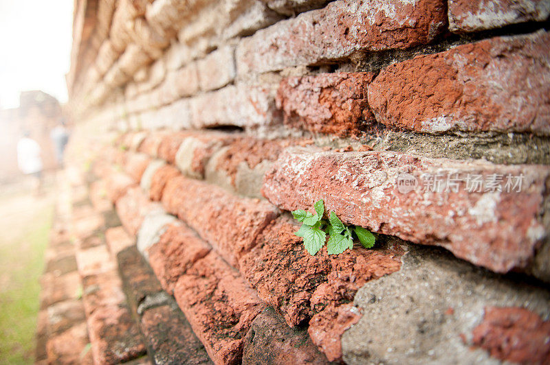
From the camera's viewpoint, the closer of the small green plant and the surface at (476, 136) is the surface at (476, 136).
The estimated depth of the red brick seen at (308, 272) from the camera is 33.9 cm.
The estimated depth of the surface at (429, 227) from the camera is 26.8 cm.
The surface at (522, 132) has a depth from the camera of 26.2 cm.
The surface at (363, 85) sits 35.7 cm from the camera.
